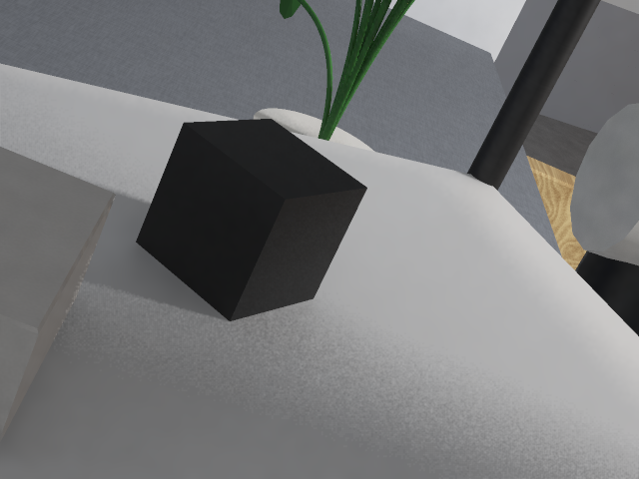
depth at the block near (249, 215) ... 14 inches
less depth (the spot at (513, 155) vs the spot at (333, 446)) ... the spot at (333, 446)
the spot at (581, 235) distance from viewpoint ... 28 inches
the spot at (385, 433) / the block near (249, 215) distance ... 3 inches
distance from camera to the spot at (247, 478) ... 12 inches
